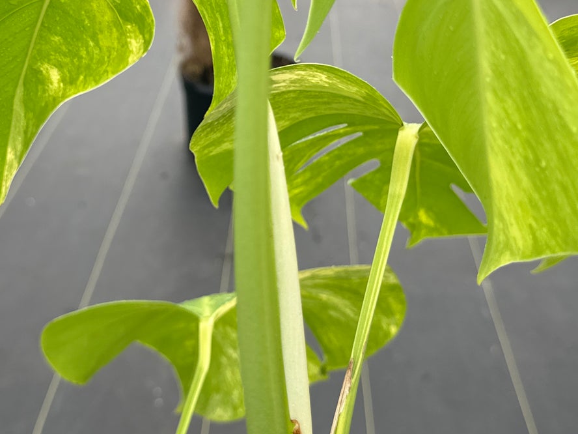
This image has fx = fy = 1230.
Operator: How far away from the viewer does the fenestrated green leaf at (183, 333) sit? Reply in plain English.
Robot: Close to 65.3 centimetres.
